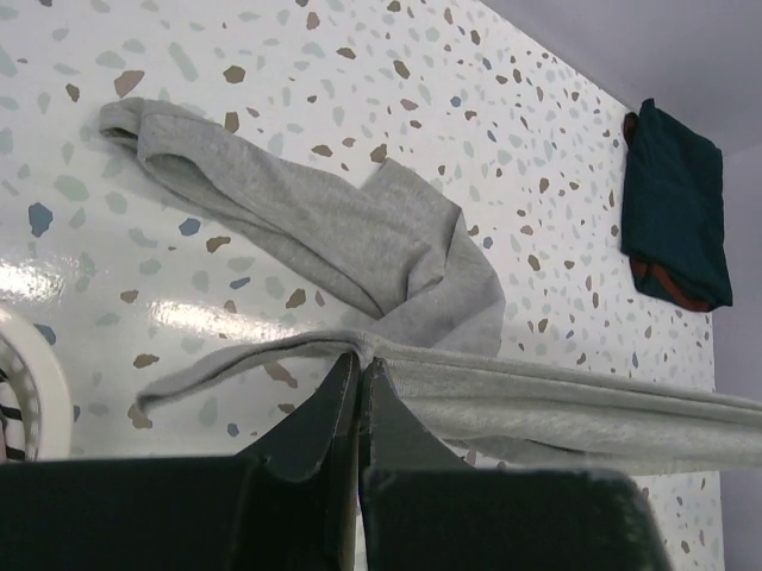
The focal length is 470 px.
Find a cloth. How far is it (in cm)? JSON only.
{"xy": [673, 223], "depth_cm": 65.3}
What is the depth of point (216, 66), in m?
0.366
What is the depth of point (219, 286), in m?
0.341
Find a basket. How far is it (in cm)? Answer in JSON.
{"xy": [30, 365], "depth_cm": 20.7}
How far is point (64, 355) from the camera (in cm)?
28.6
